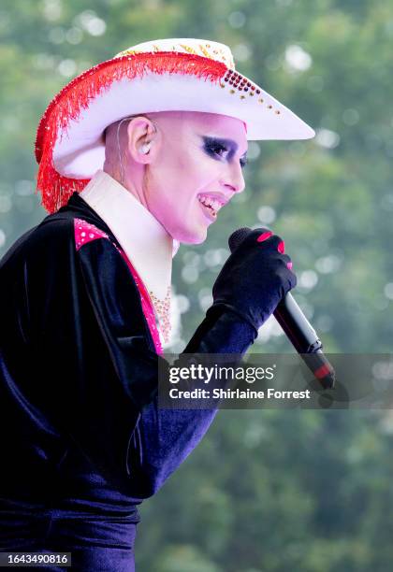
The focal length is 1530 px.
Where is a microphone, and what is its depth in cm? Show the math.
Location: (296, 327)
Edge pixels: (236, 230), (333, 385)
Size in the image = sqrt((333 - 236)^2 + (385 - 230)^2) = 183 px
Actual size: about 23.9 cm
Distance = focal length * actual size / size in the image = 1530 * 23.9 / 183 = 199.8 cm
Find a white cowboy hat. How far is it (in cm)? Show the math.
Location: (146, 94)
Edge pixels: (37, 137), (249, 79)
Size in the image = sqrt((249 - 37)^2 + (137 - 79)^2) = 220 px
Actual size: about 29.2 cm
Distance = focal length * actual size / size in the image = 1530 * 29.2 / 220 = 203.1 cm
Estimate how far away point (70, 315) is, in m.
1.83
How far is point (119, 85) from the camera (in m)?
2.00
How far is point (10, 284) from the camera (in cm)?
188.3
